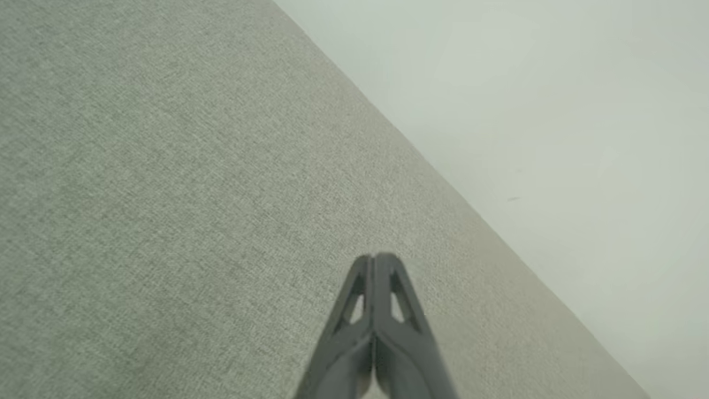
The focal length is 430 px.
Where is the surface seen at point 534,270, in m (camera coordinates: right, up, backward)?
(0.302, -0.119, -0.711)

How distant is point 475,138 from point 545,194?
140 millimetres

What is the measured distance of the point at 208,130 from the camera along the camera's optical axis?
0.244m

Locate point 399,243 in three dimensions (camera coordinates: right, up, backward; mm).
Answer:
(31, -31, -305)

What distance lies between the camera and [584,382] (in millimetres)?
403

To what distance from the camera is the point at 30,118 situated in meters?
0.178

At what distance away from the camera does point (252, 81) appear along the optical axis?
30.9cm

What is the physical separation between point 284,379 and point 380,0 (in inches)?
20.19

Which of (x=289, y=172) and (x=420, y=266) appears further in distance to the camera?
(x=420, y=266)

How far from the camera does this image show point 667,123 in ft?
1.865

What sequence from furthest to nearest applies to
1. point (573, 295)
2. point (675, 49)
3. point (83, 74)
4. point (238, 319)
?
point (573, 295) > point (675, 49) > point (83, 74) > point (238, 319)

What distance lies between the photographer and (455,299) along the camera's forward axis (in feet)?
1.031

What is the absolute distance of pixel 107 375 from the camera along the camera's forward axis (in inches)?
5.65

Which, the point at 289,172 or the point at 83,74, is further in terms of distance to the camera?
the point at 289,172

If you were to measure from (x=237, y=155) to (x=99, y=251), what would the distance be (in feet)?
0.324

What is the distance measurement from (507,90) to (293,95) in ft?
1.185

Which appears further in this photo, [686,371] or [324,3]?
[686,371]

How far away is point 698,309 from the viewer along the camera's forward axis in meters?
0.684

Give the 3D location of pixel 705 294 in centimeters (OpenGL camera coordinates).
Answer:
(57.9, -15.3, -67.0)

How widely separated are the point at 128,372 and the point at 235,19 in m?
0.292

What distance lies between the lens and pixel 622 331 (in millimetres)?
732

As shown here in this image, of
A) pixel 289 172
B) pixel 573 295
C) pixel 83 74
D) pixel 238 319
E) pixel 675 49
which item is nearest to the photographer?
pixel 238 319

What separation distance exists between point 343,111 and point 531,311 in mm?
262
